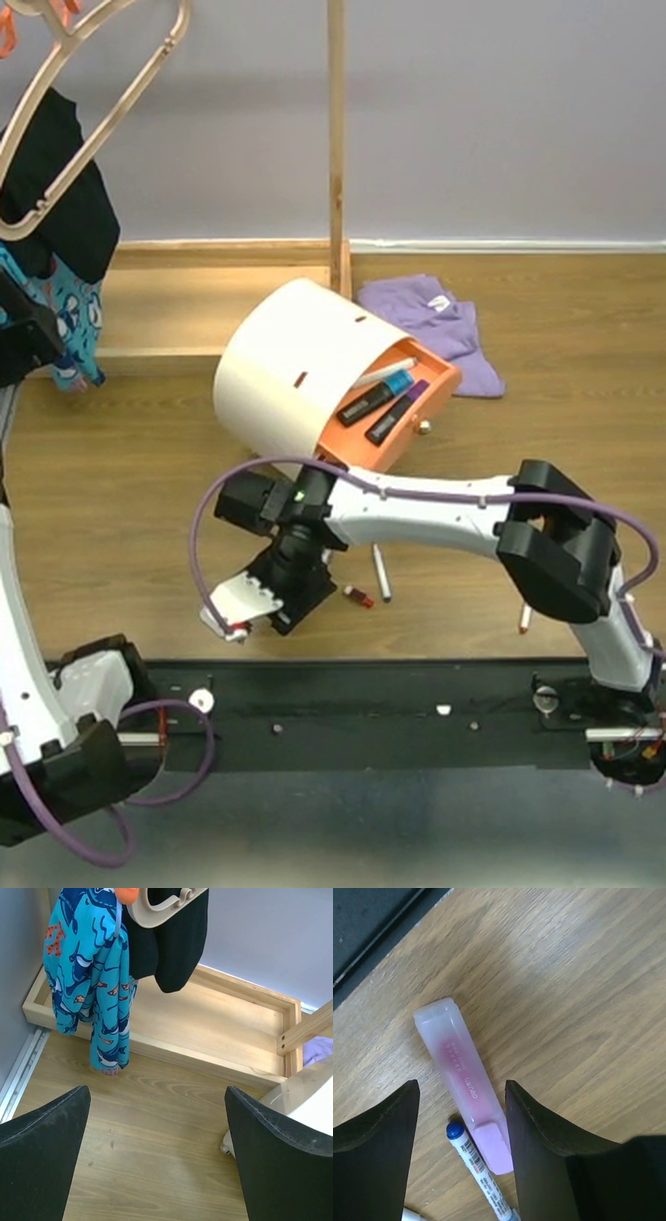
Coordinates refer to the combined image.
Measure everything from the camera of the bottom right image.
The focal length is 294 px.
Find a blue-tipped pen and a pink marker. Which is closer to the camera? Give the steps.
Blue-tipped pen: pixel (482, 1173), depth ≈ 19.3 cm
Pink marker: pixel (459, 1077), depth ≈ 15.5 cm
Depths: 15.5 < 19.3
Closer: pink marker
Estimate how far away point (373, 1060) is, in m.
0.17
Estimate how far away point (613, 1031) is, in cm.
16.3
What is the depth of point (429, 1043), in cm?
14.8
